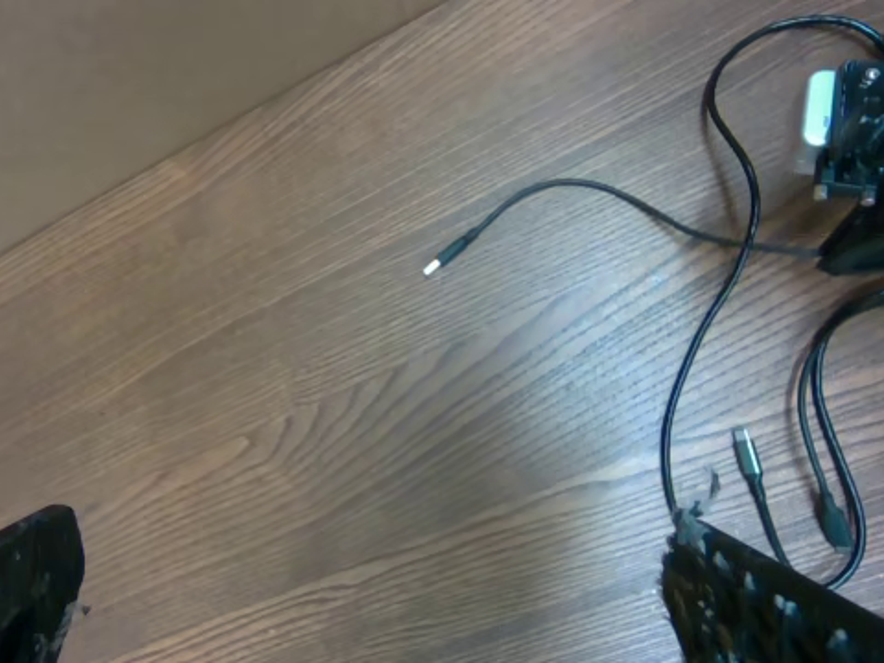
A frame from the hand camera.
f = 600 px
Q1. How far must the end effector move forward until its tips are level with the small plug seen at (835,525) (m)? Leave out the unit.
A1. 0.207

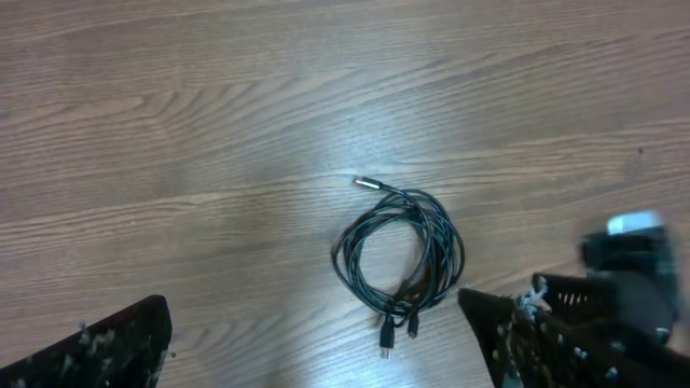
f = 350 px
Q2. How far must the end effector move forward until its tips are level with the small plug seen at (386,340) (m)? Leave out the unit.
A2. 0.244

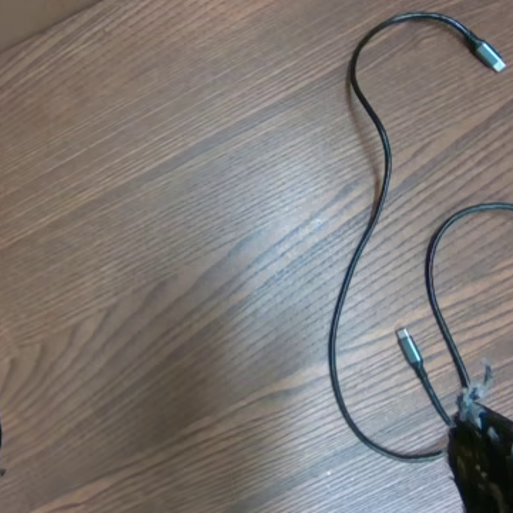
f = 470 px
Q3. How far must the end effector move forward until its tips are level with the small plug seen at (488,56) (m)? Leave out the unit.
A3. 0.361

